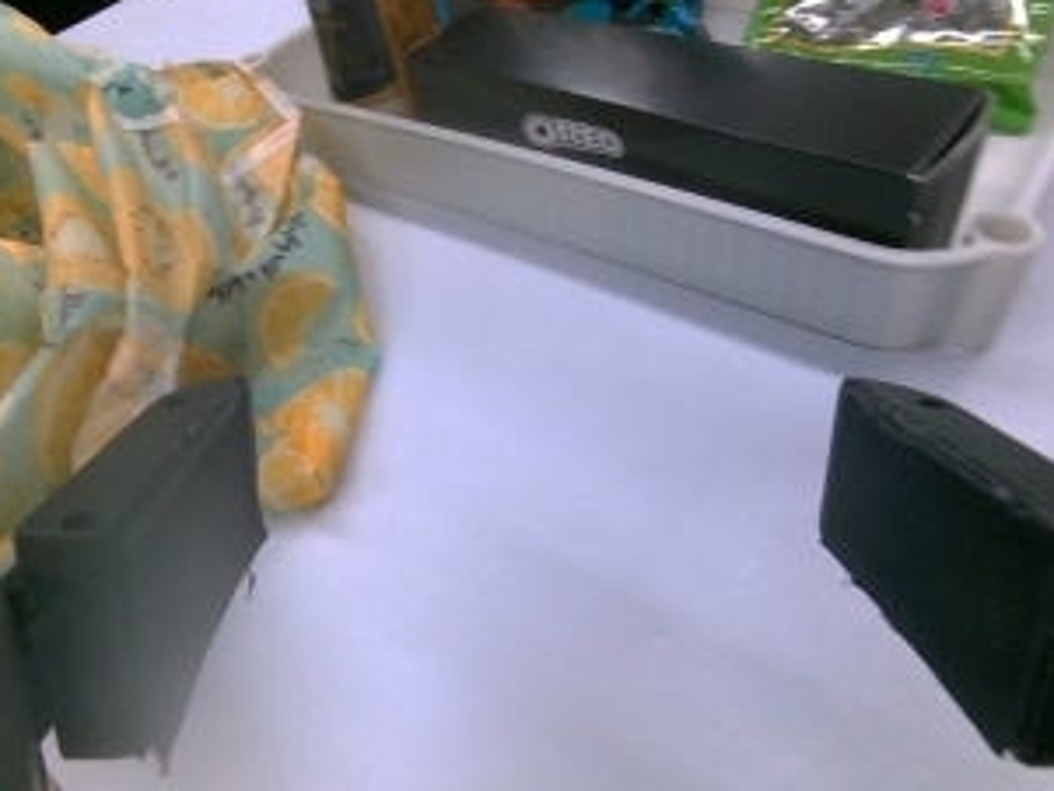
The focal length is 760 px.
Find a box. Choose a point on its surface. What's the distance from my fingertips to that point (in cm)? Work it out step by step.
Where the fingertips would meet: pixel (531, 414), depth ~ 11.2 cm
Box: pixel (831, 145), depth ~ 20.3 cm
Forward = object depth - fingertip depth = 20.3 - 11.2 = 9.1 cm
Right of the fingertips ~ 8.8 cm
Down from the fingertips ~ -6.7 cm
Distance = sqrt(forward**2 + right**2 + down**2) = sqrt(9.1**2 + 8.8**2 + (-6.7)**2) = 14.3 cm
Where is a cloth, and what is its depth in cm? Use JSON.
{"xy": [120, 257], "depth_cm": 21.7}
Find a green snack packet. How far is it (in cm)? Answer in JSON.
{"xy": [929, 12], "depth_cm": 28.8}
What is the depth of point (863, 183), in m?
0.20
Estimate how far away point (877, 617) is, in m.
0.17
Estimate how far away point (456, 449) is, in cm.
22.3
